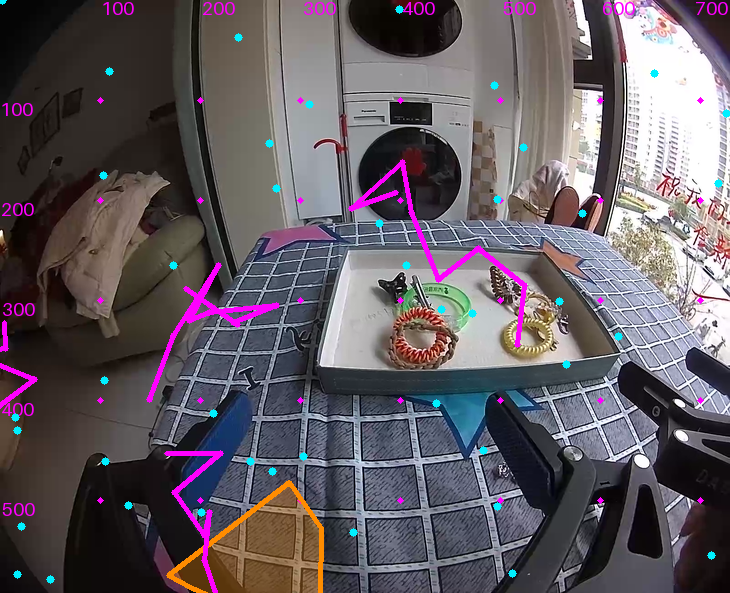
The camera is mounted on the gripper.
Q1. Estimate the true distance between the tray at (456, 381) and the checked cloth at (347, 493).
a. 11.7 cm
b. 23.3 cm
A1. a

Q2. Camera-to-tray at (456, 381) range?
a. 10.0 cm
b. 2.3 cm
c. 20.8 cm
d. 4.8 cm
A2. c

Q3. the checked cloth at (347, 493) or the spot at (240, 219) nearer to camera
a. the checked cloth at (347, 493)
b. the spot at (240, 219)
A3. a

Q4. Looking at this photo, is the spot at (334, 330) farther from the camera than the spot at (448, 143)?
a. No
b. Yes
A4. a

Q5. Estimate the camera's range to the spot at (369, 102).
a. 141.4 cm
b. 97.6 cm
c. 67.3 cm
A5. b

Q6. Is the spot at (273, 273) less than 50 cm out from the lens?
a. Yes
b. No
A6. a

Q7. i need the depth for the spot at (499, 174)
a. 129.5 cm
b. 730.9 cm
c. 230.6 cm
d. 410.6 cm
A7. a

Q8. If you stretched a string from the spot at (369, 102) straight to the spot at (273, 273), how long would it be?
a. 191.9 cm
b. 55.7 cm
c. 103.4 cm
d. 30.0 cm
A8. c

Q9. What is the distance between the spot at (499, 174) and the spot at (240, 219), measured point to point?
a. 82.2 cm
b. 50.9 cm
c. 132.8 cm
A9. c

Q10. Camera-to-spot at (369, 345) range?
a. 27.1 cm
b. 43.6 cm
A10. a

